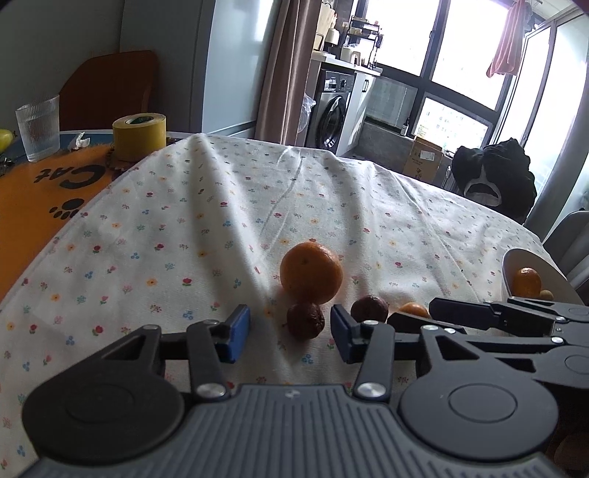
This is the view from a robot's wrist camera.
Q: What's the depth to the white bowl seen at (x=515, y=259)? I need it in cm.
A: 24
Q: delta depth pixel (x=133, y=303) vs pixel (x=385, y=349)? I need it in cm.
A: 8
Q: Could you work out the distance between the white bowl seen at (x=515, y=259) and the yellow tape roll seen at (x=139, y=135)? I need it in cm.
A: 49
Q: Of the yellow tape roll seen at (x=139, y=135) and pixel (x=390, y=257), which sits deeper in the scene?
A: yellow tape roll seen at (x=139, y=135)
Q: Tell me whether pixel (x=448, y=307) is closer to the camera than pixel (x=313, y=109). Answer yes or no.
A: Yes.
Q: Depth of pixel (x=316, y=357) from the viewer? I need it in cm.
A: 16
